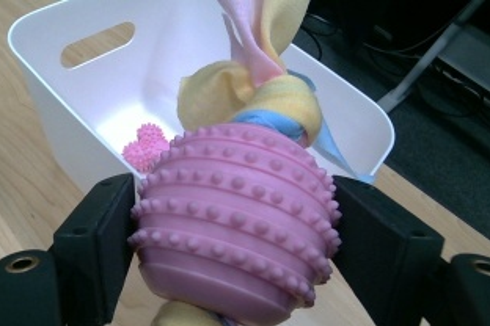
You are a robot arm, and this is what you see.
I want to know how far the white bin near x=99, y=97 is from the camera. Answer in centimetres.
Depth: 36.5 centimeters.
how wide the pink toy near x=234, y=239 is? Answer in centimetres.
Maybe 5.3 centimeters.
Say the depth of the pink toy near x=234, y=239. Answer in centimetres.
It's roughly 7.6 centimeters from the lens.
